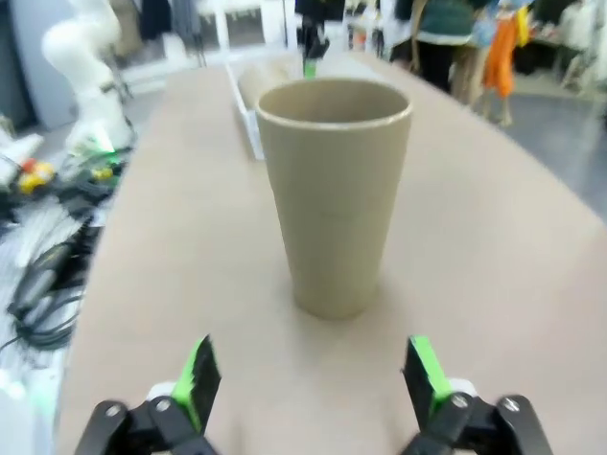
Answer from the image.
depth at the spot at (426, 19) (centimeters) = 154
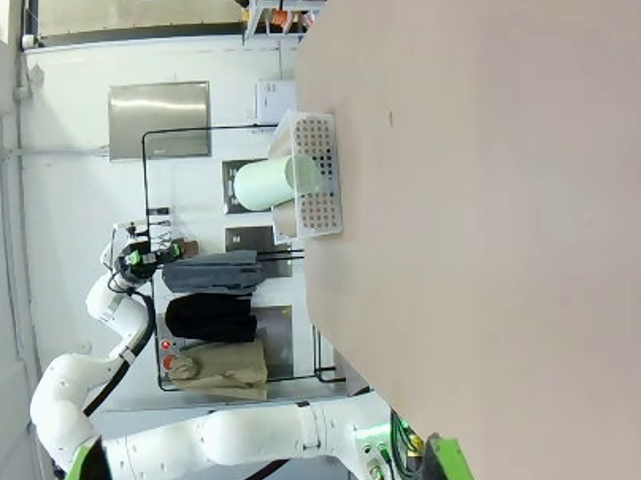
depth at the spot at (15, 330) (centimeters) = 377
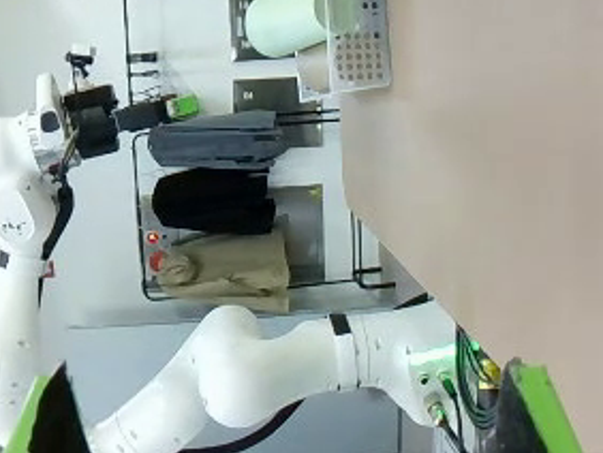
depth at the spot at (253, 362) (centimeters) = 105
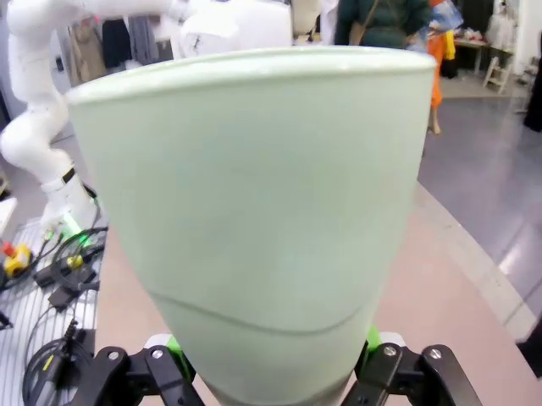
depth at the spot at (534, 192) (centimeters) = 180
